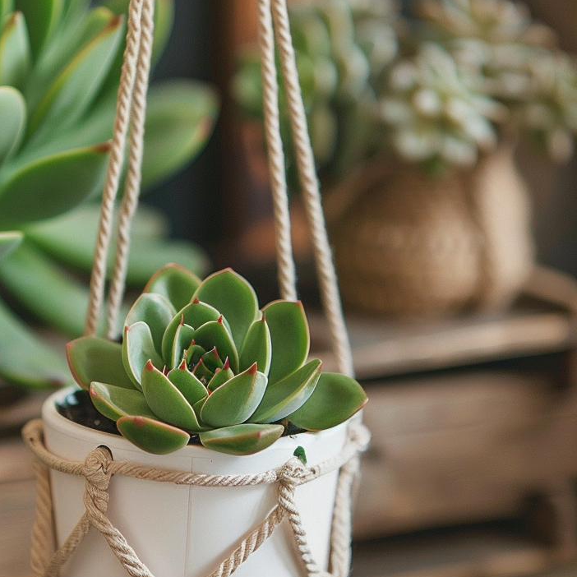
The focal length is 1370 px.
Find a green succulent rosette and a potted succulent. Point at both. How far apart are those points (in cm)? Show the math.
Green succulent rosette: at (210, 368), depth ≈ 48.4 cm
Potted succulent: at (206, 426), depth ≈ 46.3 cm
Offset in the image plane ≈ 1.8 cm
Depth offset = 48.4 − 46.3 = 2.1 cm
Straight-line distance = √(offset in the image plane² + depth offset²) = √(1.8² + 2.1²) = 2.8 cm
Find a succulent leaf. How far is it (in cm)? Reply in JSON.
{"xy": [35, 189], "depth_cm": 59.1}
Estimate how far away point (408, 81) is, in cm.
74.0
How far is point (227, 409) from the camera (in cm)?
45.3
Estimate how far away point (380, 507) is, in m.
0.720
